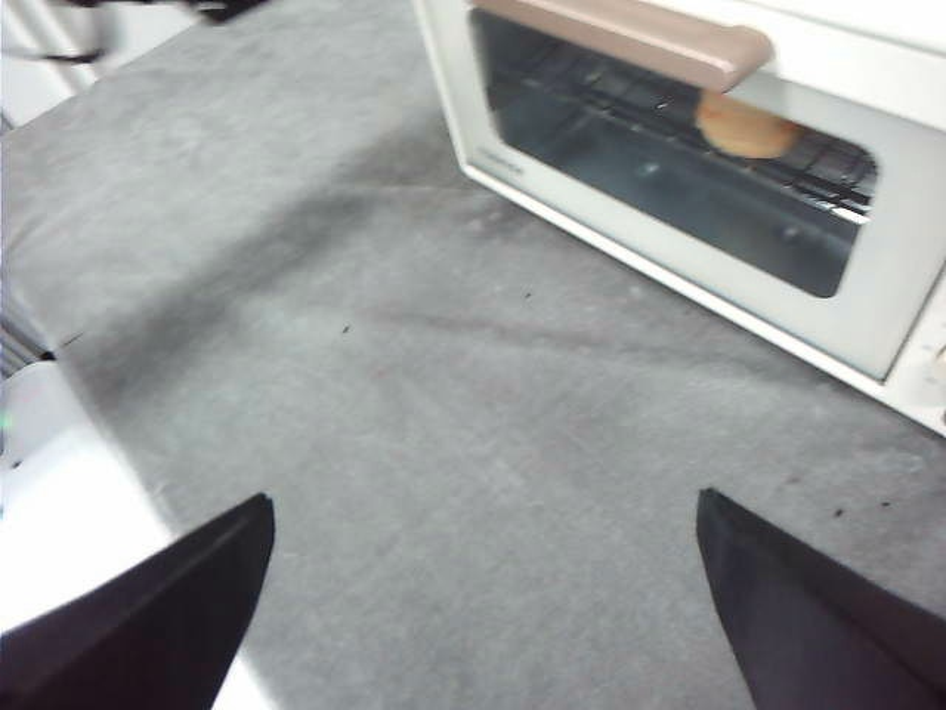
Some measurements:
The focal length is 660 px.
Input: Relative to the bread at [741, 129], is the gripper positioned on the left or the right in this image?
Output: left
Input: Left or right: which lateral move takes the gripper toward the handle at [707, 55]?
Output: right
